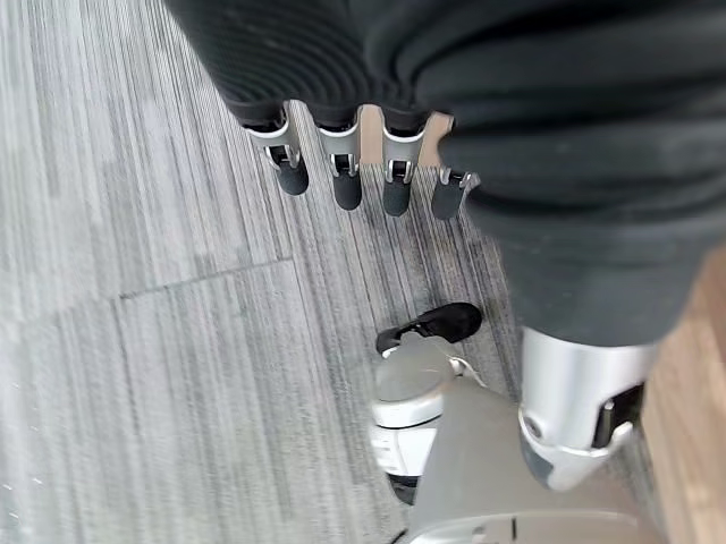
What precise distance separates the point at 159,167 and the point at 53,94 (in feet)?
0.89

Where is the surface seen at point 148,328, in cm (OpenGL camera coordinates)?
(-39.0, -6.3, -63.3)

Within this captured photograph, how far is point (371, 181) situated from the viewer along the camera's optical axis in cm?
64.6

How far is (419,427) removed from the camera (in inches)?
10.07

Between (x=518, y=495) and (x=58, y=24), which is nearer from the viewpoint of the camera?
(x=518, y=495)

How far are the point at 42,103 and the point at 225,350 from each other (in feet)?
1.99

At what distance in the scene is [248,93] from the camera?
8.8cm

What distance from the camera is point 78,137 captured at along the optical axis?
67.6cm

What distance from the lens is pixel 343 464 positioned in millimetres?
601

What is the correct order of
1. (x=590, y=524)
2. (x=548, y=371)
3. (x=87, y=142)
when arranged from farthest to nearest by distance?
(x=87, y=142), (x=590, y=524), (x=548, y=371)

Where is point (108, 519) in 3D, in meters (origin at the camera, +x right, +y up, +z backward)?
(-0.439, -0.383, -0.600)

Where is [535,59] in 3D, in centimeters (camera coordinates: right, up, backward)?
(2.2, 3.0, -4.7)

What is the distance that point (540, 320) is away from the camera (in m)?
0.07

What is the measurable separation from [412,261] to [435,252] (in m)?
0.04

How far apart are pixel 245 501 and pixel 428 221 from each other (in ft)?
1.87

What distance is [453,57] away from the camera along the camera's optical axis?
0.05 metres

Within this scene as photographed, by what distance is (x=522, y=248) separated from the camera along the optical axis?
6.2 cm

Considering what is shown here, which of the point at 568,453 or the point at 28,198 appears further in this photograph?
the point at 28,198

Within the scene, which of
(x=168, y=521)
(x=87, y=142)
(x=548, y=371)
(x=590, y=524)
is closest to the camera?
(x=548, y=371)

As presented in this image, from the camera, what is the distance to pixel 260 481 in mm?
601

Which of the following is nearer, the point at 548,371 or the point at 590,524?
the point at 548,371

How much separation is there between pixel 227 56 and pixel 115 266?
713 millimetres

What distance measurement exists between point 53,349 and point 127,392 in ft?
0.51
